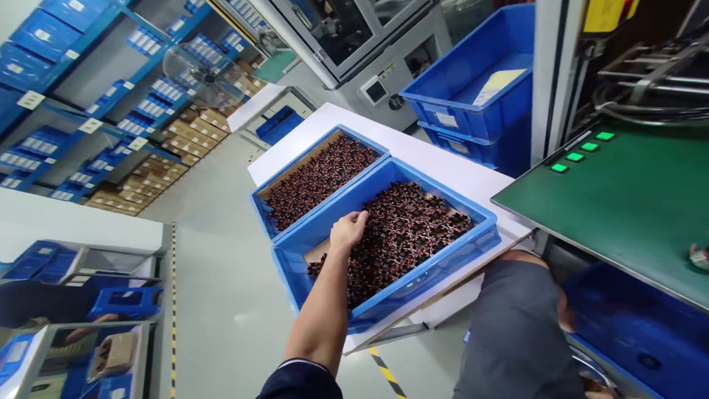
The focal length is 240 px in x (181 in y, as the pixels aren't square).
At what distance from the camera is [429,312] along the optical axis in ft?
3.19

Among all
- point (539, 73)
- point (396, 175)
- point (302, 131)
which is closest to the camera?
point (539, 73)

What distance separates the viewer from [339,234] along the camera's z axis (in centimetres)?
53.5

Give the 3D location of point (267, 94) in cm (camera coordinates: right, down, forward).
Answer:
(-64.1, -104.0, 201.8)

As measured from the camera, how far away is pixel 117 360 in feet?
7.30

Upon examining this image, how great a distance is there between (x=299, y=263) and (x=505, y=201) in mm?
570

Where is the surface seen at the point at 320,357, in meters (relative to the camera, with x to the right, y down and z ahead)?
(-0.053, 0.326, 0.339)

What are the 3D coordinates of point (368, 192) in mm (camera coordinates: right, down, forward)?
(40, -21, 658)

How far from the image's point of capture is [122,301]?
115.27 inches

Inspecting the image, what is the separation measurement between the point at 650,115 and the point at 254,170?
5.003 ft

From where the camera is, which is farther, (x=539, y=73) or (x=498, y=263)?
(x=498, y=263)

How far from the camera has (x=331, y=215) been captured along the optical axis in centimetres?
65.9

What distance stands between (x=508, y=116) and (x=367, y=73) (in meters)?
1.01

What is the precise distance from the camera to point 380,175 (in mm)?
637

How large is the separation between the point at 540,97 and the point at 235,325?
2.47 meters

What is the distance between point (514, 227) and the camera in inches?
19.60

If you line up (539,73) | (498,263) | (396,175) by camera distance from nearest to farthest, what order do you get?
(539,73) < (498,263) < (396,175)

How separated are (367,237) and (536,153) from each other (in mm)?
517

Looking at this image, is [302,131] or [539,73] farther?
[302,131]

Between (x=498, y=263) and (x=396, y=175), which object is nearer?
(x=498, y=263)

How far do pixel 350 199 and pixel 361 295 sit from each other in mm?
323

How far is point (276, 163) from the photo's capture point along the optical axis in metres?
1.43

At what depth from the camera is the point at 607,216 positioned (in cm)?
35.7
